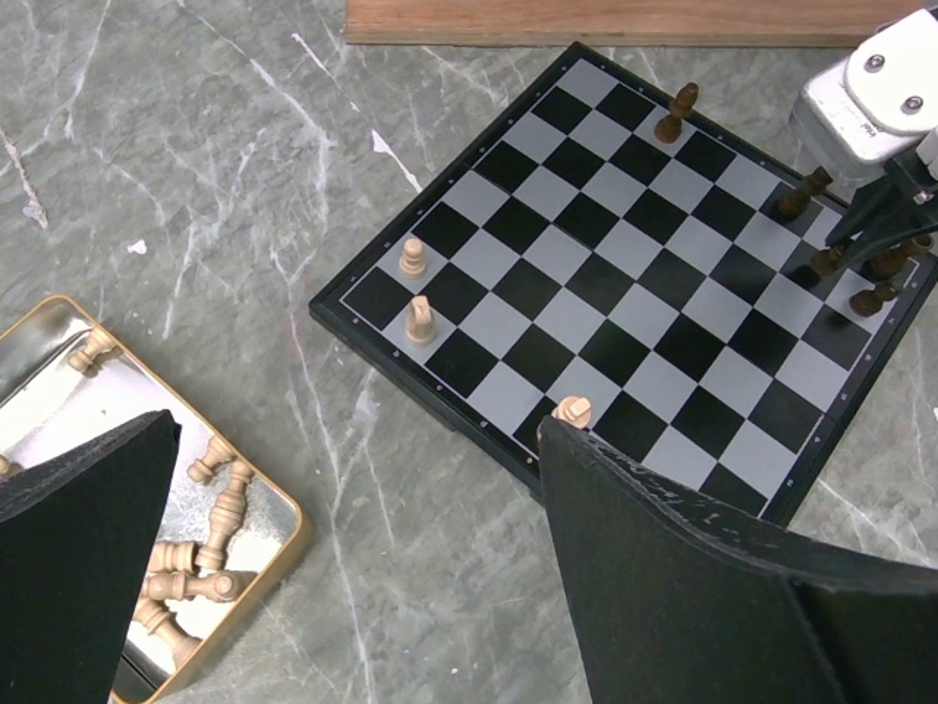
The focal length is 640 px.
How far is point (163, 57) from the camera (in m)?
0.469
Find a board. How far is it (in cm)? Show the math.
Position in the image: (622, 286)
Endpoints: (430, 186), (838, 437)
Apparent span = sqrt((838 - 430)**2 + (437 - 186)**2) = 479 px
Actual span ~ 27.9 cm
Depth = focal length * actual span / apparent span = 640 * 27.9 / 479 = 37.3 cm
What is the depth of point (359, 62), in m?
0.468
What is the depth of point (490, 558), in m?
0.342
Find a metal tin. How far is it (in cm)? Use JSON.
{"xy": [18, 407], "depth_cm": 36.7}
